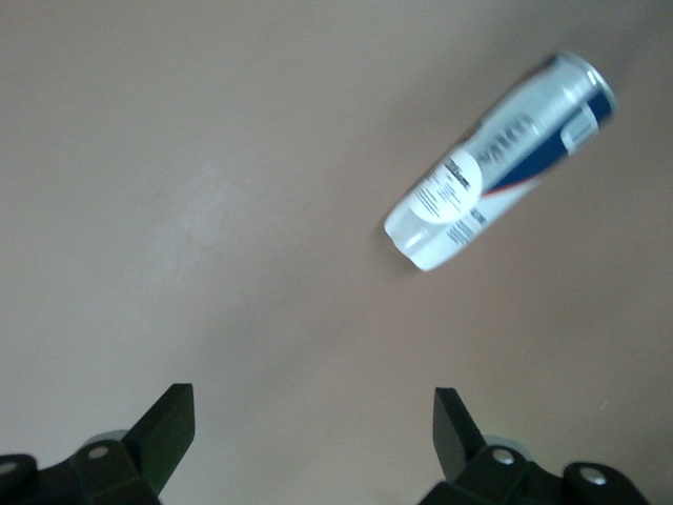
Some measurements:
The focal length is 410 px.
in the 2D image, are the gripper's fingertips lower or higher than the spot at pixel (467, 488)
Higher.

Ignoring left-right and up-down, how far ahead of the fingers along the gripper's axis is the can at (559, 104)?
Approx. 0.176 meters.

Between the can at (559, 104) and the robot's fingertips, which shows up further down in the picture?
The robot's fingertips.

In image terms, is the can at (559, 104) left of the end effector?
no

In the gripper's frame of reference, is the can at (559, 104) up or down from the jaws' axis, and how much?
Up: 0.170 meters.

